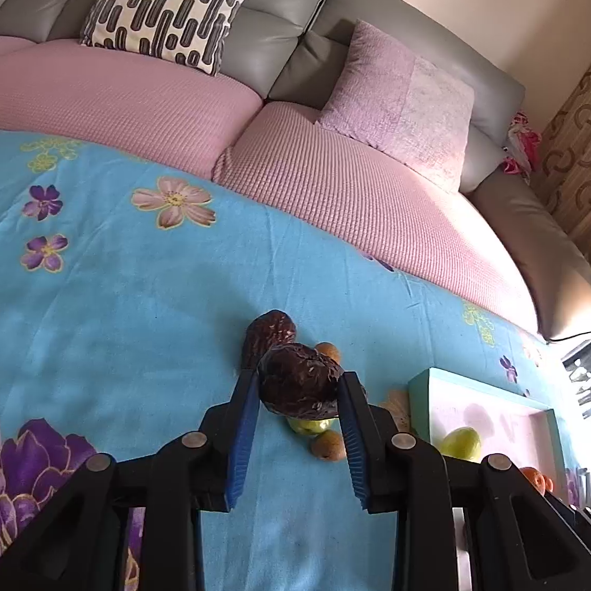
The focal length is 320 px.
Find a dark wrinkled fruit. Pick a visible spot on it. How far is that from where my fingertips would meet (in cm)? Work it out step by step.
Where the fingertips would meet: pixel (294, 378), depth ~ 13.1 cm
Dark wrinkled fruit: pixel (272, 328), depth ~ 23.7 cm
Ahead = object depth - fingertip depth = 23.7 - 13.1 = 10.6 cm
Right of the fingertips ~ -1.6 cm
Down from the fingertips ~ -1.0 cm
Straight-line distance = sqrt(ahead**2 + right**2 + down**2) = sqrt(10.6**2 + (-1.6)**2 + (-1.0)**2) = 10.8 cm
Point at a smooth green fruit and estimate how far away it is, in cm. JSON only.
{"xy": [462, 444], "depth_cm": 22.9}
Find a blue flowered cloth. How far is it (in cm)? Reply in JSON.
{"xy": [65, 299], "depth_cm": 19.4}
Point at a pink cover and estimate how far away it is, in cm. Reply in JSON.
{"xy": [308, 171], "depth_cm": 47.3}
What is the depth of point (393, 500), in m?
0.062
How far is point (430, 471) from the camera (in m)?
0.061
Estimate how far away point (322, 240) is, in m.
0.369
